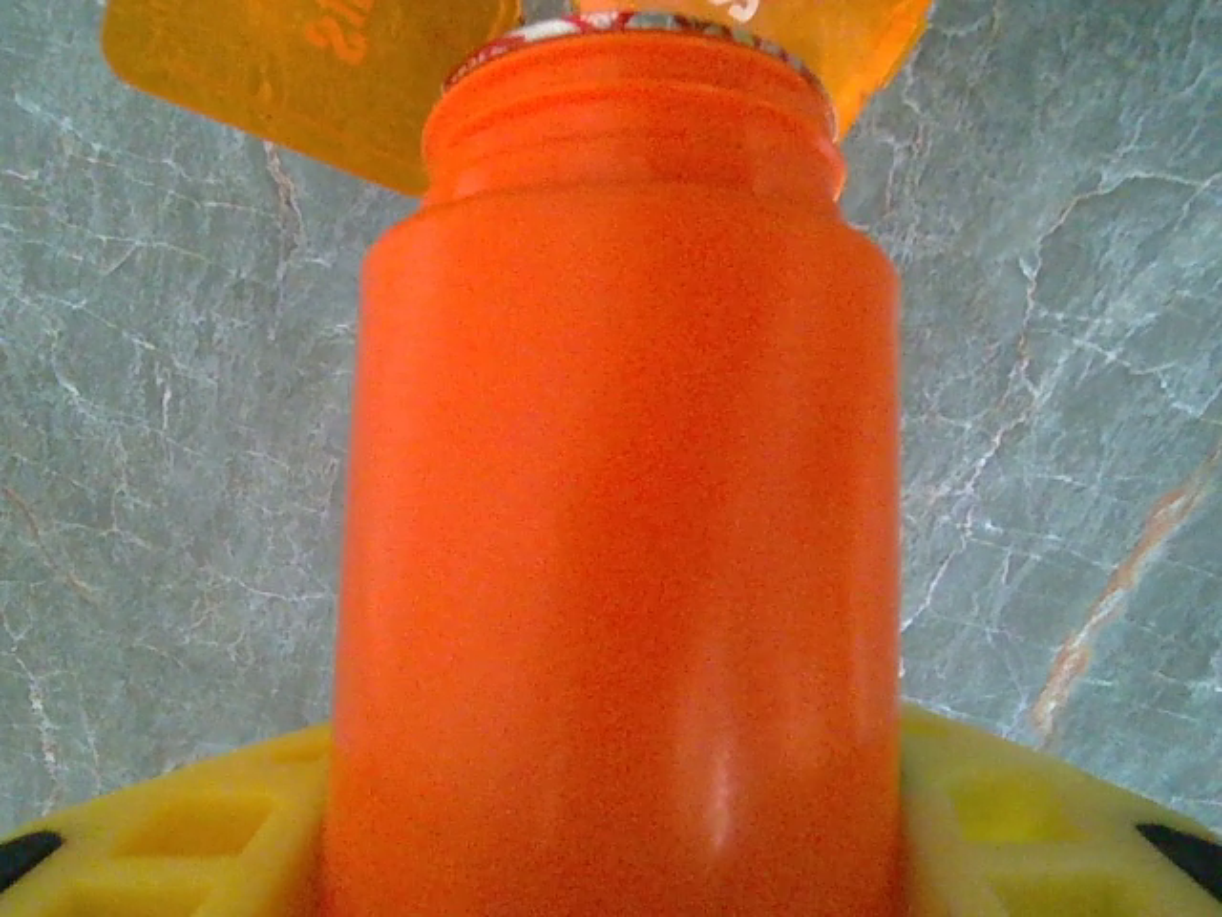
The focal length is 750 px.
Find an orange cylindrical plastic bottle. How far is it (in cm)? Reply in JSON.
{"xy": [617, 682], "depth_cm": 5.4}
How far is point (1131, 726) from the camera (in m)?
0.142
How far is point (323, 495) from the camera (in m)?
0.144
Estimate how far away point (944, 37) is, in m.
0.104
